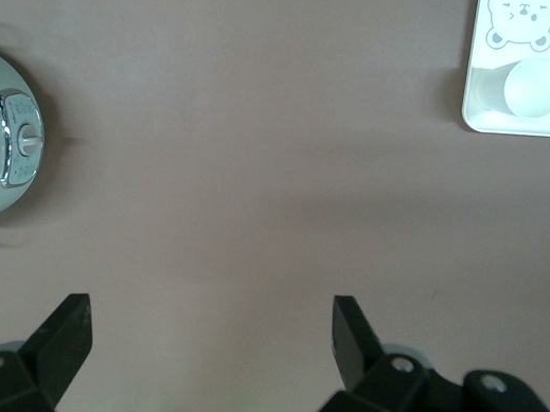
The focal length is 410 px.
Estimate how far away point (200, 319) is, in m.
0.634
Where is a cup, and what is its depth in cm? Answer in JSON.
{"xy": [534, 89], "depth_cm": 49.3}
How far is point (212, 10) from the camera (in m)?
0.564
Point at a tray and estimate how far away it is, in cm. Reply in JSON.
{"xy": [473, 52], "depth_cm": 57.0}
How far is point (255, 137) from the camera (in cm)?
59.1
